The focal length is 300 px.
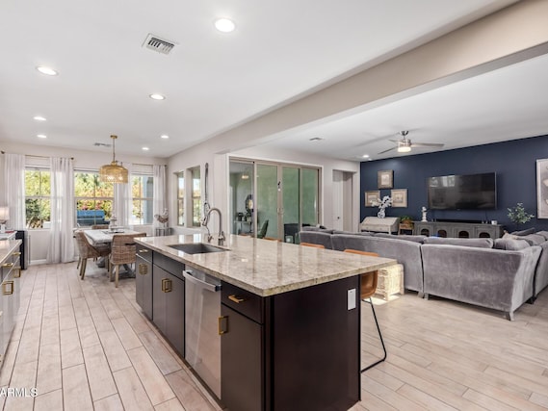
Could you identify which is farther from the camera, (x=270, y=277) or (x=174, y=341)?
(x=174, y=341)

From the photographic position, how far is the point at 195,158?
21.2ft

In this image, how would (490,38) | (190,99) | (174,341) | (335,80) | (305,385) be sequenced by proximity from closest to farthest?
(305,385), (490,38), (174,341), (335,80), (190,99)

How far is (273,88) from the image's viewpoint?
3328 mm

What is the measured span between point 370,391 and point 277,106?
10.6 feet

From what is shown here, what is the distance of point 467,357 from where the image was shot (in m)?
2.42

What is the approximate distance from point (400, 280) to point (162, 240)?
310 cm

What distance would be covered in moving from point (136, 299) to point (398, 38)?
387cm

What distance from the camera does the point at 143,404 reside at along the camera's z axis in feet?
6.17

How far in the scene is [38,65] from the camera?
281cm

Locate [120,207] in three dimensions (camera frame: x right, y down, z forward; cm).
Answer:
(-365, 5, 719)

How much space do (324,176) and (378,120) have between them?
3.30 m

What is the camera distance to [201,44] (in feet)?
8.08

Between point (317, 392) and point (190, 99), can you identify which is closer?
point (317, 392)

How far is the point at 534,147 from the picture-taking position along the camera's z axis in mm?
5838

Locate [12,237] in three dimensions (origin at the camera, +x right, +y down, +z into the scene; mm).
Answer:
(-3865, 469, 4469)

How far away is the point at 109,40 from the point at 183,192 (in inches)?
203

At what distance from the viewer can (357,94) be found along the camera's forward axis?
116 inches

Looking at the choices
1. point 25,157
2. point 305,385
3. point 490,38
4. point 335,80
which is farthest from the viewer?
point 25,157

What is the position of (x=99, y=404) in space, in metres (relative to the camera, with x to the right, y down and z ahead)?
(-1.08, 1.24, 1.88)

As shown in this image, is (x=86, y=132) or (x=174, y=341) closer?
(x=174, y=341)

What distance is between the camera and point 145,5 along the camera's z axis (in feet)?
6.52

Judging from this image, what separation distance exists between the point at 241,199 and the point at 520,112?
16.4 ft
